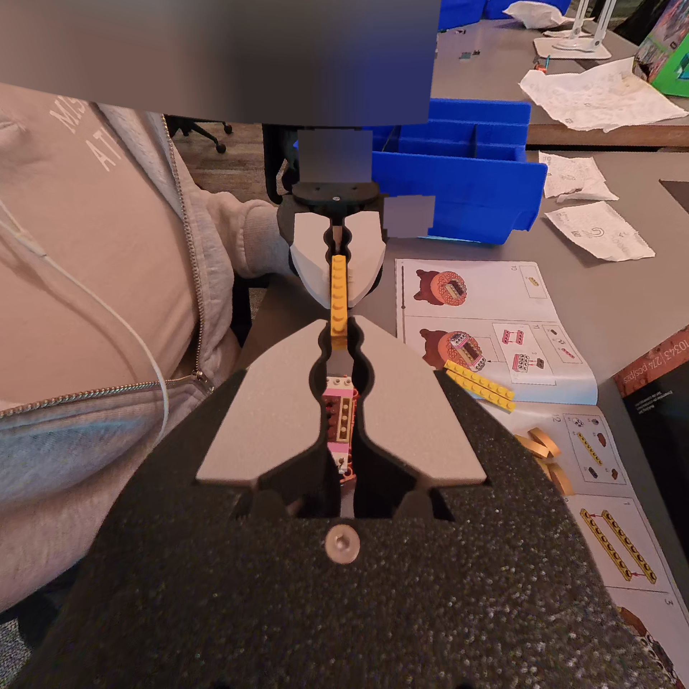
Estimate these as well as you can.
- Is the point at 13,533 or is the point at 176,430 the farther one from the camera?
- The point at 13,533
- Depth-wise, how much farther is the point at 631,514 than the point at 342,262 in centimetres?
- Approx. 3.8 cm
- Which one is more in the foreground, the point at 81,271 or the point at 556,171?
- The point at 81,271
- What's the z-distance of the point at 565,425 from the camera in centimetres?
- Approx. 24.9 cm
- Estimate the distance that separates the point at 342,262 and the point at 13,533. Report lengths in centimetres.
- Approx. 22.6 cm
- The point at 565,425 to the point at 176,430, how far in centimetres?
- Approx. 29.6 cm
